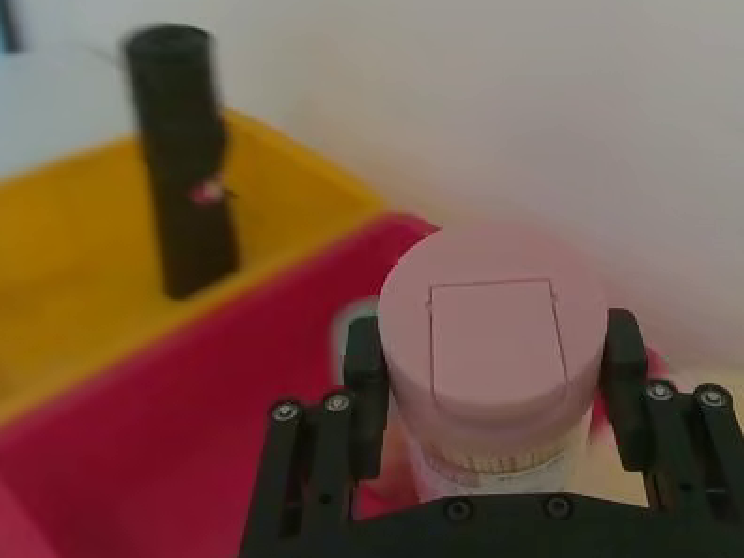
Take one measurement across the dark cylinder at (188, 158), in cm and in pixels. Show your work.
True span ≈ 4.2 cm
Opposite edges: (145, 166), (225, 152)
Span in the image = √((225 − 145)² + (166 − 152)²) = 81 px
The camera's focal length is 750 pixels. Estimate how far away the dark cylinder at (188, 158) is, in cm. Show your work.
Distance from the camera = focal length × true span / span in the image = 750 × 4.2 / 81 = 38.9 cm
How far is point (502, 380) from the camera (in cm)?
14.8
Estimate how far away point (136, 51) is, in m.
0.37
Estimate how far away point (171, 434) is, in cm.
34.4
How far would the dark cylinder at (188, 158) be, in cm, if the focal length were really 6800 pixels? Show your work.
Distance from the camera = focal length × true span / span in the image = 6800 × 4.2 / 81 = 352.6 cm
